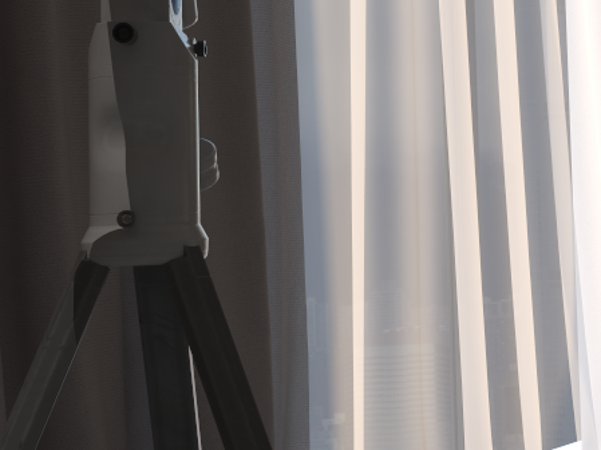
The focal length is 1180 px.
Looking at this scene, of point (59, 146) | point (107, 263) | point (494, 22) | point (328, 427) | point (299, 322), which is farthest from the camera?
point (494, 22)

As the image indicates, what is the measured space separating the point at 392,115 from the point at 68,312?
1.33 m

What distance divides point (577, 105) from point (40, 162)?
5.02 ft

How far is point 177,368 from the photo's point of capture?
1112 mm

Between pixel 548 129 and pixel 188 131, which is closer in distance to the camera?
pixel 188 131

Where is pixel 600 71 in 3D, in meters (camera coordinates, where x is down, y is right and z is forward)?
(-0.38, 0.74, 2.83)

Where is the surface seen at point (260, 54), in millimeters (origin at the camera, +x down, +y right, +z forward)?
(-270, -62, 1892)

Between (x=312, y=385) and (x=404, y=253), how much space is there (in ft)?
1.07

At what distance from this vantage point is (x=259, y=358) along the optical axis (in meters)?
1.75

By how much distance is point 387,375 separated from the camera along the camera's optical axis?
2.26 m

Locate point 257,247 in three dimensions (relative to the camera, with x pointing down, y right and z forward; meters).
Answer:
(0.03, -0.06, 1.77)

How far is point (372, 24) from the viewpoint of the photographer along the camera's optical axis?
7.42 ft

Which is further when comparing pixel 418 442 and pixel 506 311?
pixel 506 311

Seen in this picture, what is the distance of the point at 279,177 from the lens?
1.90 meters

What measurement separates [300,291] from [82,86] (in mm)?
512

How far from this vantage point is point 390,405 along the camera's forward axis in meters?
2.26

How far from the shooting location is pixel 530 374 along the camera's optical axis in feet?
8.12

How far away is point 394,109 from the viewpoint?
2.25 metres

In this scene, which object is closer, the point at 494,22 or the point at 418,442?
the point at 418,442

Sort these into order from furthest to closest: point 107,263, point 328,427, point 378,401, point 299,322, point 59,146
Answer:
point 378,401 > point 328,427 > point 299,322 > point 59,146 > point 107,263

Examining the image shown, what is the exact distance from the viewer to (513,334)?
2464 millimetres

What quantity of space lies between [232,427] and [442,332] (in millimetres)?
1428

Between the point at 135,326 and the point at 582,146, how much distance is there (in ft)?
4.43
